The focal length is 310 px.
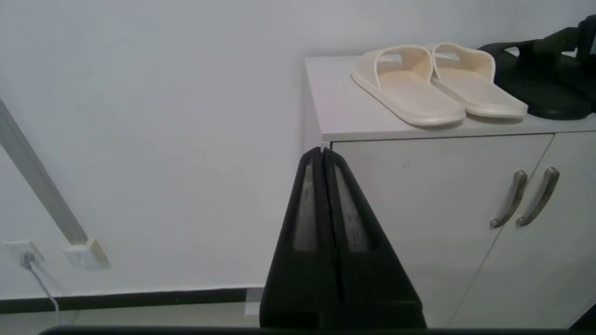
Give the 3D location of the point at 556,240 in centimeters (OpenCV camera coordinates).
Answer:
(31.7, 8.4, 36.2)

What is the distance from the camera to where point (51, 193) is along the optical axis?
53.3 centimetres

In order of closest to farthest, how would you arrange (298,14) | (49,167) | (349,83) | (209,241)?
1. (349,83)
2. (298,14)
3. (49,167)
4. (209,241)

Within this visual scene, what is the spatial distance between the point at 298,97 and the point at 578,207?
0.37m

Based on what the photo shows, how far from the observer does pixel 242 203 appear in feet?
1.90

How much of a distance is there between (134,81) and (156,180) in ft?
0.58

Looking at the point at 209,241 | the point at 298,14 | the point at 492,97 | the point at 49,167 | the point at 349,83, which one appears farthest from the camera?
the point at 209,241

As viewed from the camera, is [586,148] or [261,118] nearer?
[586,148]

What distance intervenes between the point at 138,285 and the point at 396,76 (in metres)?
0.71

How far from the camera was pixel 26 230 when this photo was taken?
58.6 cm

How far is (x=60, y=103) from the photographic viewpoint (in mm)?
454

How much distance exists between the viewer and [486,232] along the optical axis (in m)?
0.34

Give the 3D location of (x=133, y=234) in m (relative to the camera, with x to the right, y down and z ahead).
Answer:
(-0.326, 0.126, 0.608)

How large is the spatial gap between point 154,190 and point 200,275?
0.837 ft

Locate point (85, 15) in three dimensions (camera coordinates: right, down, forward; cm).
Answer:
(-27.6, -20.6, 39.4)

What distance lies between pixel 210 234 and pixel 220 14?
0.41 meters

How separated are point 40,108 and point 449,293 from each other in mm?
658

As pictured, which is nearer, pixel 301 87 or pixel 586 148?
pixel 586 148

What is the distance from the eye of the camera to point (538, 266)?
1.280 feet

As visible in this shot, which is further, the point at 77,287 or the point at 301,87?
the point at 77,287

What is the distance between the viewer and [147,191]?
0.55 meters

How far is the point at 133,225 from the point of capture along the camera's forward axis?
1.952 ft

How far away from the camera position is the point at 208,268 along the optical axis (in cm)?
68.3
